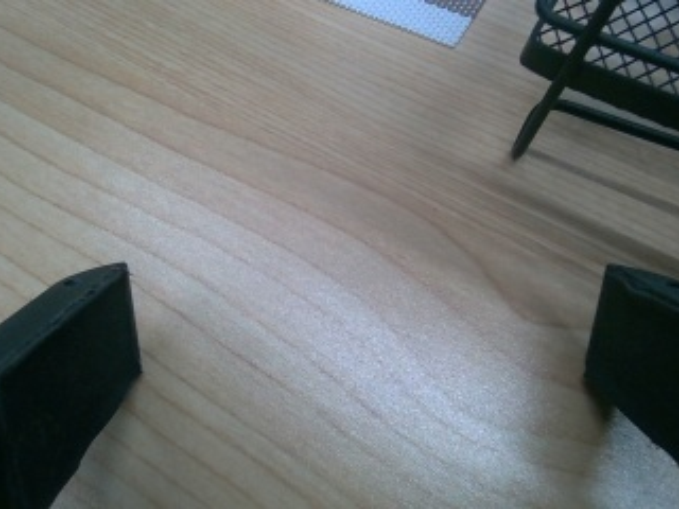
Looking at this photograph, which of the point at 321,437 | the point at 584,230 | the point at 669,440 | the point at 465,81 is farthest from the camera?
the point at 465,81

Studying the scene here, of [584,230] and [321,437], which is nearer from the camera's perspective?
[321,437]

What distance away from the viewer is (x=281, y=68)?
0.442 ft

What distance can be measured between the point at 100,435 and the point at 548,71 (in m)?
0.118

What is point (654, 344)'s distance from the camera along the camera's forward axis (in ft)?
0.237

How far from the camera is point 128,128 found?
0.124 meters

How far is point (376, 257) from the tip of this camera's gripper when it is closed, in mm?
8

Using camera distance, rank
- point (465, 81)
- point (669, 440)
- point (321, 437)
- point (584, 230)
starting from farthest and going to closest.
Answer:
point (465, 81) > point (584, 230) > point (321, 437) > point (669, 440)

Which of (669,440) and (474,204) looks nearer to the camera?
(669,440)

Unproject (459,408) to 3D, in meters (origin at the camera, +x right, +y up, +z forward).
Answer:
(0.025, -0.032, 0.096)

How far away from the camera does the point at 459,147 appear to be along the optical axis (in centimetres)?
12.4

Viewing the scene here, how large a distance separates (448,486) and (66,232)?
0.103 meters

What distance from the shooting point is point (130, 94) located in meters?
0.129

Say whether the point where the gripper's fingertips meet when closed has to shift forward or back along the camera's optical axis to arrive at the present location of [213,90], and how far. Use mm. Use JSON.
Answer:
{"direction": "forward", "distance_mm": 18}

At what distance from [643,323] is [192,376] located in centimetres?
8.4

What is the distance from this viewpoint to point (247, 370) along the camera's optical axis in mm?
98

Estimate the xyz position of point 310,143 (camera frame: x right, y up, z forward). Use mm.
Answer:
(-8, 30, 124)

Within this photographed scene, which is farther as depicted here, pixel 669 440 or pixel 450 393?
pixel 450 393

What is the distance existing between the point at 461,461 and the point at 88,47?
0.152 m

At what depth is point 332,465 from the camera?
9.1 centimetres

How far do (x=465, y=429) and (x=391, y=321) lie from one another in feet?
0.087

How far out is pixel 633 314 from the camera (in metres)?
0.075

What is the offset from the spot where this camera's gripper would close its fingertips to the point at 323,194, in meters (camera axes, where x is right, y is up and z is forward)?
(-0.008, 0.022, 0.004)

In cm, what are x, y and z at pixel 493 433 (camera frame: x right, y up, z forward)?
(3.1, -3.6, 9.4)

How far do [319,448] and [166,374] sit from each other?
36mm

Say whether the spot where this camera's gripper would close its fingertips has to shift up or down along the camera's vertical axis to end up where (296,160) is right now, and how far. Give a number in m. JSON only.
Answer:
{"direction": "up", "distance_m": 0.031}

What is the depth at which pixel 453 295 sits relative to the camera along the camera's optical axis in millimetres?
106
